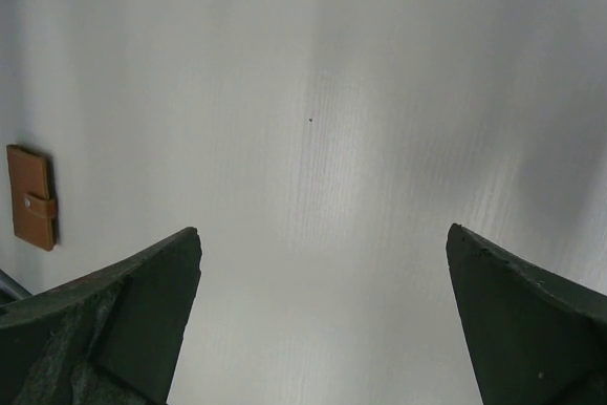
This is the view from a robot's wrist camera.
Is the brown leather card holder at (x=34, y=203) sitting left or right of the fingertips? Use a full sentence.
With the gripper as reference, the brown leather card holder sits to the left.
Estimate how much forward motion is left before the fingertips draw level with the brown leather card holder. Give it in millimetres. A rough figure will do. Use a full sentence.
Measured along the approach axis, the fingertips are short of the brown leather card holder by 178 mm.
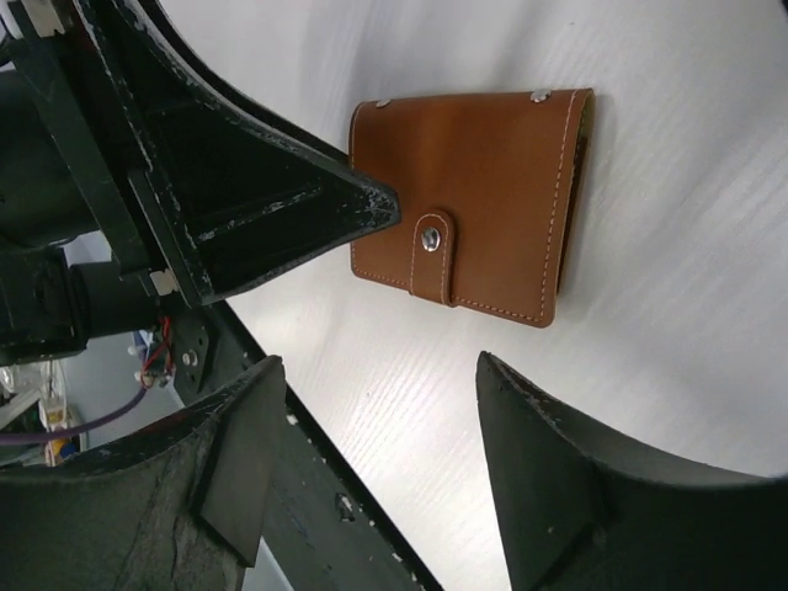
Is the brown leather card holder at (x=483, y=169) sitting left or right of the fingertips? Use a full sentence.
With the gripper as reference, the brown leather card holder sits to the right.
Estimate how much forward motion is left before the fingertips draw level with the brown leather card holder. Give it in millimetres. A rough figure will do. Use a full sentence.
Measured along the approach axis, the fingertips are short of the brown leather card holder by 70 mm.
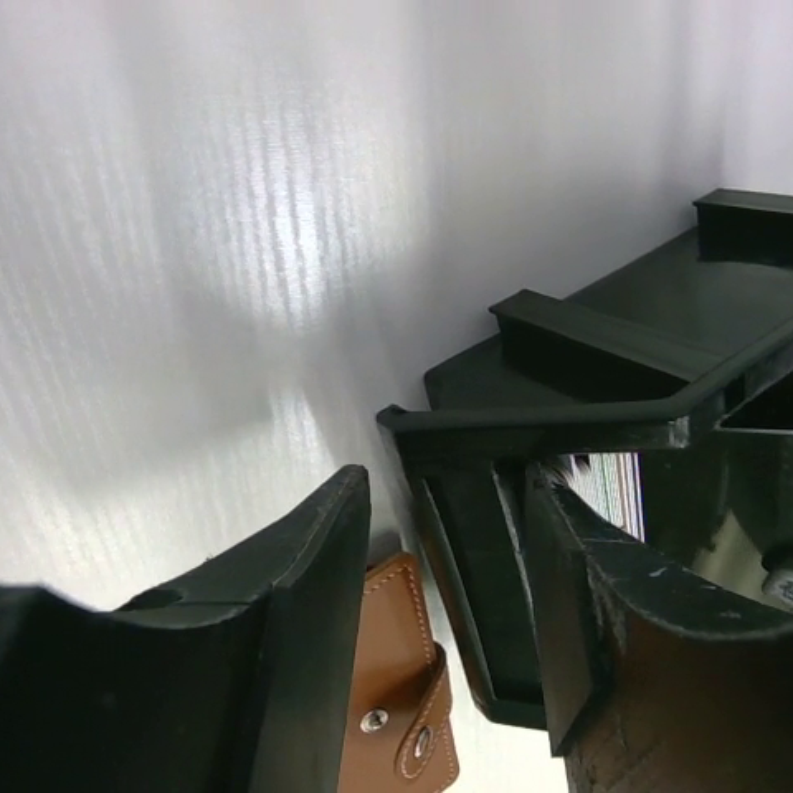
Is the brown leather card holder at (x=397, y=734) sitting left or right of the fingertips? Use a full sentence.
With the gripper as reference, the brown leather card holder sits to the left.
